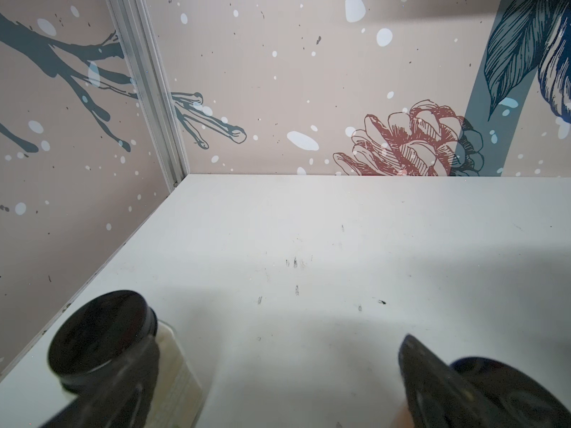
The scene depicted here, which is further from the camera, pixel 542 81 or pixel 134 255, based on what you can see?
pixel 542 81

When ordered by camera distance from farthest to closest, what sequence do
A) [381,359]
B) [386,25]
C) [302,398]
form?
1. [386,25]
2. [381,359]
3. [302,398]

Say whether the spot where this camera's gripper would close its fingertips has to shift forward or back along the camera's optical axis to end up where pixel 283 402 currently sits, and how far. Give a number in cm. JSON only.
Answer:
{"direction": "forward", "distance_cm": 8.4}

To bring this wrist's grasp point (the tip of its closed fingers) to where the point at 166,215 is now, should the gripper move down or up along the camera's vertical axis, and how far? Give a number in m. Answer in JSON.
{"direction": "up", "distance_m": 0.047}

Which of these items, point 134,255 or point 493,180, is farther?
point 493,180

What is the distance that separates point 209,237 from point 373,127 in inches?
13.54

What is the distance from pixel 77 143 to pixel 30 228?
116mm

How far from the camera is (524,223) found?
328 millimetres

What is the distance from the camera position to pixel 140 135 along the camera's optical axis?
0.425 metres

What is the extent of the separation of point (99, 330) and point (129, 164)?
1.210 feet

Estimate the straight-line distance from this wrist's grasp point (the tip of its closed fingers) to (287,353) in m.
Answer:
0.128

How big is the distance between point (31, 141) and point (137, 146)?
6.41 inches

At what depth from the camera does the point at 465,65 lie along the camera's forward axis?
38.9 centimetres

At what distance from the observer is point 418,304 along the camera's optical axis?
240mm

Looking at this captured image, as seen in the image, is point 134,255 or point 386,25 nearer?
point 134,255

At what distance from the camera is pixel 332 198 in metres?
0.394

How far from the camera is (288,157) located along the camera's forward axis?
0.492 m

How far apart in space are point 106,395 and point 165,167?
0.490m

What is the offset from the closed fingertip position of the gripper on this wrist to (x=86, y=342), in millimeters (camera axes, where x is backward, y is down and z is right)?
(-14, 7, -88)

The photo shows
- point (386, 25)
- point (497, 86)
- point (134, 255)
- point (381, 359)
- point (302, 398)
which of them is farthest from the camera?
point (497, 86)

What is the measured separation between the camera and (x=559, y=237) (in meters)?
0.305

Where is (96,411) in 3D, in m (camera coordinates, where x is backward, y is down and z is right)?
(-0.062, 0.048, -0.050)

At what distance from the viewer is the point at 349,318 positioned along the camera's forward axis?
23.0cm

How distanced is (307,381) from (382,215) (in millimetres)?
236

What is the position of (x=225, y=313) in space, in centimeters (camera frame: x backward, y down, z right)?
(-23.8, 9.1, -6.0)

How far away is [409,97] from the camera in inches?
16.51

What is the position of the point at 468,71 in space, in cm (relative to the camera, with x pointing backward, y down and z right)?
(-39.3, -21.4, 29.2)
